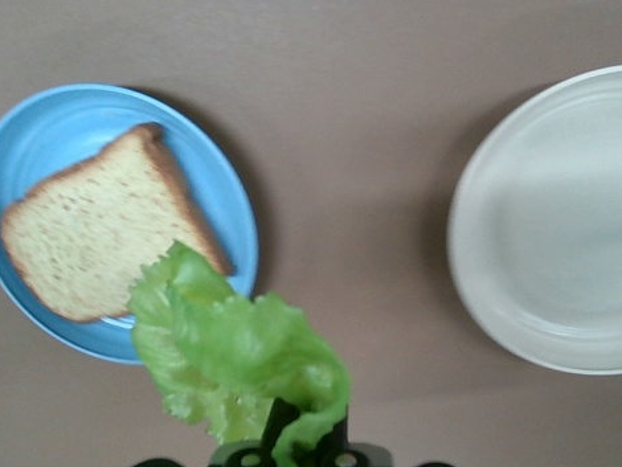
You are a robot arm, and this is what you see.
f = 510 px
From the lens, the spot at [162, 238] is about 34.8 cm away.
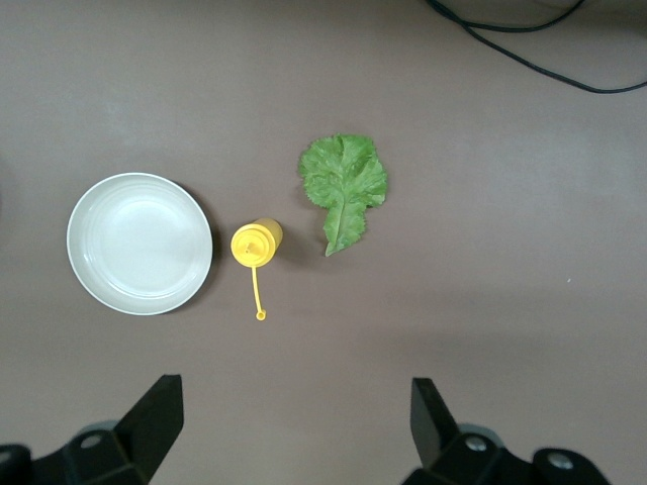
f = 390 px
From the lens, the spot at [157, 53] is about 52.3 cm away.
